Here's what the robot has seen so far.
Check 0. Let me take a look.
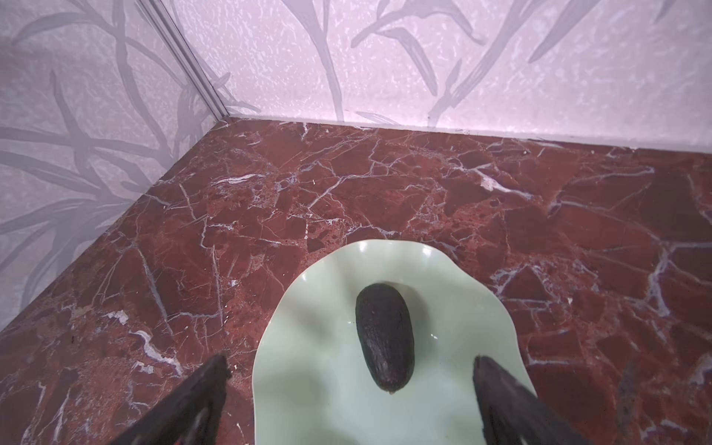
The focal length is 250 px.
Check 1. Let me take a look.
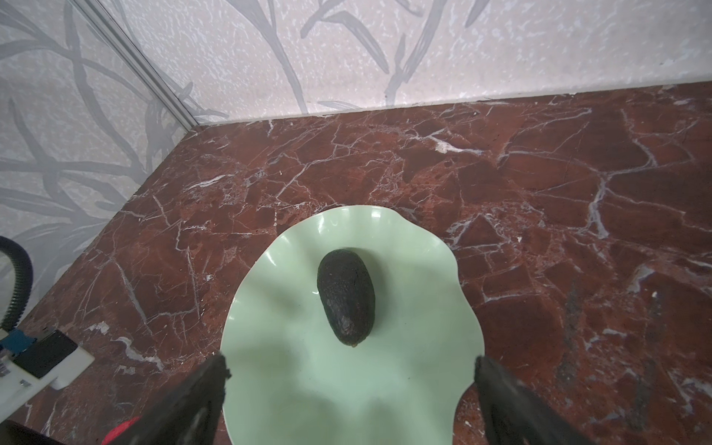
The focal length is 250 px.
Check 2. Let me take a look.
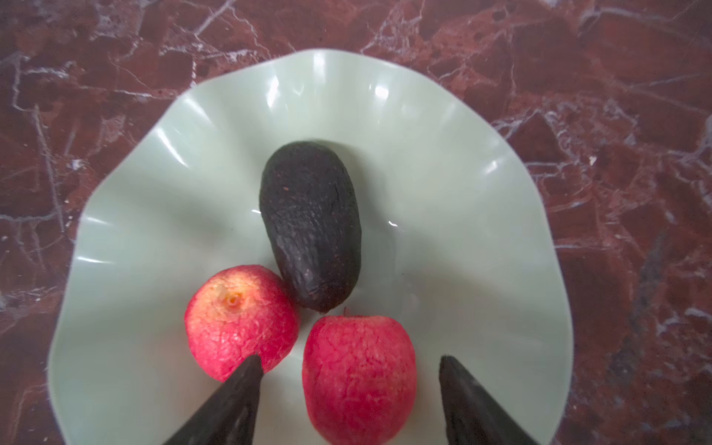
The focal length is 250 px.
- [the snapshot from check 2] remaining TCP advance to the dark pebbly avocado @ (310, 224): 5.0 cm
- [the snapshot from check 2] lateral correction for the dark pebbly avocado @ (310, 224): left
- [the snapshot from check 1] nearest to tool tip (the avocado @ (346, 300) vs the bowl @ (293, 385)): the avocado
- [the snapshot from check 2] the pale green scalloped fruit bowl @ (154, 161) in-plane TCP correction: left by 10.9 cm; up by 5.2 cm
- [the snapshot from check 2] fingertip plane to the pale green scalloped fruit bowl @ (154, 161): 8.4 cm
